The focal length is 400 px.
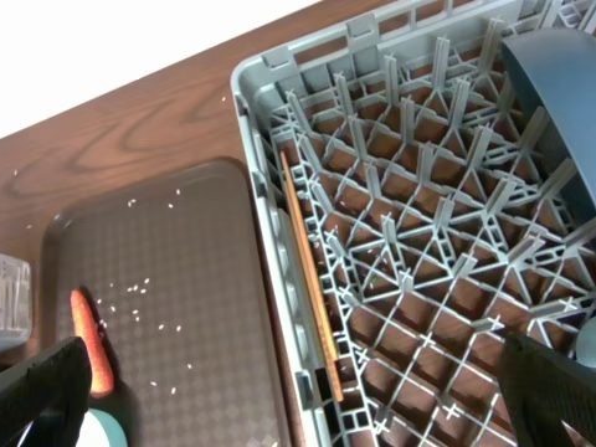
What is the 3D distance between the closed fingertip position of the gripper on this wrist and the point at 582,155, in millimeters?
222

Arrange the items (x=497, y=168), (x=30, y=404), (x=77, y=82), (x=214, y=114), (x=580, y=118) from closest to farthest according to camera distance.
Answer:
(x=30, y=404), (x=580, y=118), (x=497, y=168), (x=214, y=114), (x=77, y=82)

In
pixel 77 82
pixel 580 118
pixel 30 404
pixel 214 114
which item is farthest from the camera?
pixel 77 82

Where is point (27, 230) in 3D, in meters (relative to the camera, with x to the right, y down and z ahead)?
(-0.389, 0.010, 0.573)

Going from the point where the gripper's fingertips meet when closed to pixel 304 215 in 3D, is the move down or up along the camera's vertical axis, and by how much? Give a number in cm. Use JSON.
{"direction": "up", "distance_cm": 4.4}

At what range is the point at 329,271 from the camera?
42.7cm

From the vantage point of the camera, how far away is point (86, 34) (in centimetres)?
51.8

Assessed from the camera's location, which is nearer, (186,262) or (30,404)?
(30,404)

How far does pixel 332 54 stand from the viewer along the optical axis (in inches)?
17.84

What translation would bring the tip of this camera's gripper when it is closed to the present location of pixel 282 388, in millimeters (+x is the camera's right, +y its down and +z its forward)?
(-15, 137, 325)

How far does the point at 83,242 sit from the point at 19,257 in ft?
0.37

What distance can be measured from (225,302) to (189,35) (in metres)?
0.38

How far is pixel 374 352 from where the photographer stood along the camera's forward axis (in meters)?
0.40

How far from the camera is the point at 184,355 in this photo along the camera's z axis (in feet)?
1.50

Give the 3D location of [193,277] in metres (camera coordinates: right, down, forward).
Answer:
(-0.126, 0.065, 0.482)

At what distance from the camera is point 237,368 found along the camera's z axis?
1.436ft

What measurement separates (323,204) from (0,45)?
18.07 inches

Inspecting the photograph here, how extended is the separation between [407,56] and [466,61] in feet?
0.22

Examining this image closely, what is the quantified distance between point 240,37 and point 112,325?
42.9 centimetres

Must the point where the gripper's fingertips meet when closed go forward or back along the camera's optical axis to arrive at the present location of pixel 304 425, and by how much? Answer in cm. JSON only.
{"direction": "forward", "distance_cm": 22.0}

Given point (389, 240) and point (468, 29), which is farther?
point (468, 29)

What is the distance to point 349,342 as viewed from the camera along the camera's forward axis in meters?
0.40

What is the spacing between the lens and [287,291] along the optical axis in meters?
0.36

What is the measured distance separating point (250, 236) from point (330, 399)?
0.655 ft

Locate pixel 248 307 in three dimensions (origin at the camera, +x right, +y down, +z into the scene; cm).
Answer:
(-5.5, 9.4, 45.4)

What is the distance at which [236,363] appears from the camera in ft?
1.44
